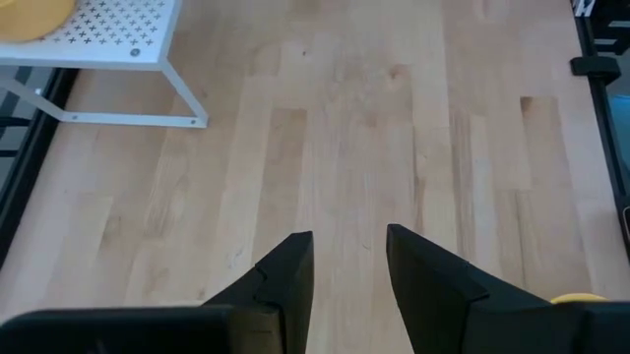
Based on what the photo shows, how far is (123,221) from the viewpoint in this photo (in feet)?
1.277

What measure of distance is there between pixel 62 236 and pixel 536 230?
56.4 cm

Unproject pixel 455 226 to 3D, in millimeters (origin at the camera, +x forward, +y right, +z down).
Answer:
(368, 159, 54)

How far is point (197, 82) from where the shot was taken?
1.486 ft

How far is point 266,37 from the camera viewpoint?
1.553 feet

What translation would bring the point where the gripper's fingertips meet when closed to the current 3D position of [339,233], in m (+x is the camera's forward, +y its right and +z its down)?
(0.263, 0.015, 0.043)

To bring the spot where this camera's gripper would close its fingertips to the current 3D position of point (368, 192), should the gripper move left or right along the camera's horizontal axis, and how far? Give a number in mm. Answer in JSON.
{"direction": "right", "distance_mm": 52}

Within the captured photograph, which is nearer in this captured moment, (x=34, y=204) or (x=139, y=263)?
(x=139, y=263)

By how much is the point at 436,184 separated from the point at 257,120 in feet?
0.799

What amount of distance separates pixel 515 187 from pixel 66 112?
0.600 metres

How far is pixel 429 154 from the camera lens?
0.399 metres

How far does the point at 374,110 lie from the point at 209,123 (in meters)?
0.222

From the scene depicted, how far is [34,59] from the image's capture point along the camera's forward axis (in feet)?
1.006

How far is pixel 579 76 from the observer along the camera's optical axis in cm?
42.6

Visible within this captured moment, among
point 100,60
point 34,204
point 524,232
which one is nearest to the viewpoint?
point 100,60

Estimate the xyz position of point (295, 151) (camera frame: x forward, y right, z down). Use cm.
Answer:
(40.9, -2.8, -3.6)

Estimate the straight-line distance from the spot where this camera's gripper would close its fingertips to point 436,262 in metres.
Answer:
0.038

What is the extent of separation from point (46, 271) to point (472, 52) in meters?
0.615

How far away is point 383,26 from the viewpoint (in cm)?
47.0

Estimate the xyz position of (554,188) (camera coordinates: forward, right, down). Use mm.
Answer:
(377, 283, 9)

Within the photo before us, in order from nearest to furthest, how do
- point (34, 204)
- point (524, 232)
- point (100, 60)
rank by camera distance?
point (100, 60), point (524, 232), point (34, 204)

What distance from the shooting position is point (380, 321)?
339 millimetres

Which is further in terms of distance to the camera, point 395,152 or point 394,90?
point 394,90

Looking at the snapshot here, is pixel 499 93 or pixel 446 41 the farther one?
pixel 446 41

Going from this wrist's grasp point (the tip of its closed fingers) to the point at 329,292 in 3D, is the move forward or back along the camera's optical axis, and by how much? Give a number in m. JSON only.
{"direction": "forward", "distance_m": 0.242}

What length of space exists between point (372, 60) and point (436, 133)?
0.139 meters

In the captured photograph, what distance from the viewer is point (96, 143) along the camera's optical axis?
0.427m
